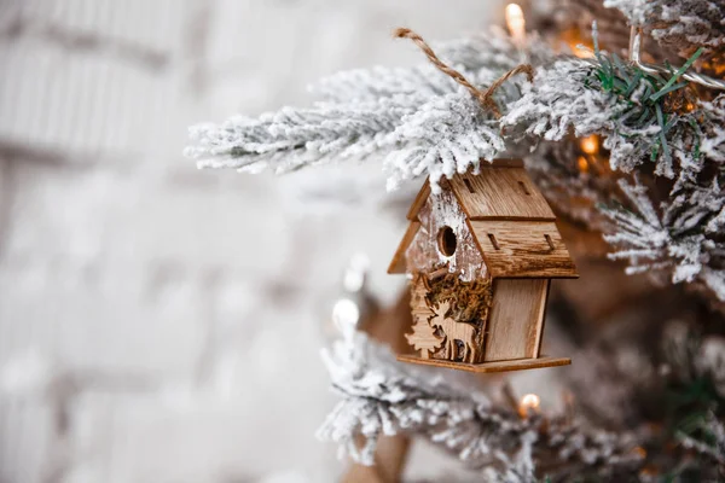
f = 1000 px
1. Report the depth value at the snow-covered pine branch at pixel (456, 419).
Roughly 472mm.
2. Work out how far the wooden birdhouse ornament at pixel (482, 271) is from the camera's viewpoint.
Roughly 424mm.
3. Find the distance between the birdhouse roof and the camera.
Roughly 428mm.
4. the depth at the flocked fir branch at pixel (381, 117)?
Roughly 430mm.
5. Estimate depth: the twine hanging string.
Roughly 420mm.
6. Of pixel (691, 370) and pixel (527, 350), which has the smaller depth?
Pixel (527, 350).
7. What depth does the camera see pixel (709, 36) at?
Roughly 411mm.
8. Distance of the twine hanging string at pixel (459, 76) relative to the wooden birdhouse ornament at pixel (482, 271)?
Roughly 83mm.
